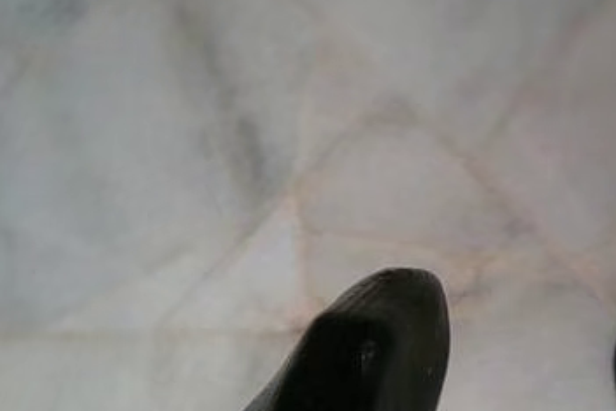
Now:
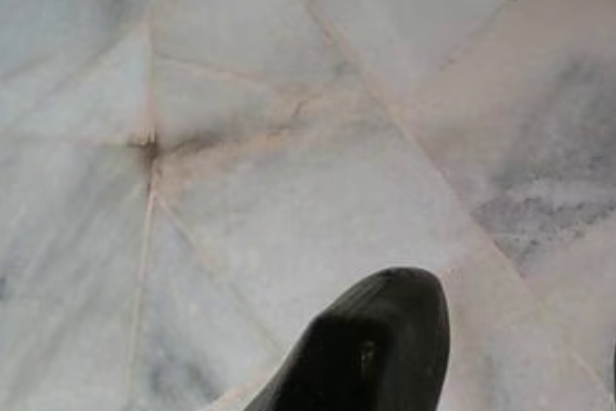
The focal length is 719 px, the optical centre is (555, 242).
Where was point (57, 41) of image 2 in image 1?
[197, 226]
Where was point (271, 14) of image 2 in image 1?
[428, 176]
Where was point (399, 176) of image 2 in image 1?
[594, 337]
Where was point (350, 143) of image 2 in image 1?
[535, 307]
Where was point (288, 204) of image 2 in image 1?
[478, 379]
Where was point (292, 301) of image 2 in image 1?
out of view
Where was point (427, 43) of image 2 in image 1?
[603, 191]
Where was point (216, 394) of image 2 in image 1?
out of view
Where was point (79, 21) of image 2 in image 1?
[219, 203]
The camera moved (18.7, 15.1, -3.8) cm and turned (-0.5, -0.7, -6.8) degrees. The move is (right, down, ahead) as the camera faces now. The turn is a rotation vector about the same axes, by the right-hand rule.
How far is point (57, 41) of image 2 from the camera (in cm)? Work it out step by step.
In image 1: (197, 226)
Lens distortion: too large to triangulate
Estimated depth ≈ 76.2 cm
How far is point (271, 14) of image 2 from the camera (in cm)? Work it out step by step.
In image 1: (428, 176)
Lens distortion: small
With the camera's turn undone = (428, 176) rotated by (0.5, 0.7, 6.8) degrees = (446, 156)
Shift in x = 446 − 271 = 175 px
Pixels from centre = 446 − 555 = -109 px
Depth = (focal length × move right − pixels from centre × move ahead) ÷ shift = (719 × 18.7 − (-109) × (-3.8)) ÷ 175 = (13445.3 − 414.2) ÷ 175 = 13031.1 ÷ 175 = 74.5 cm
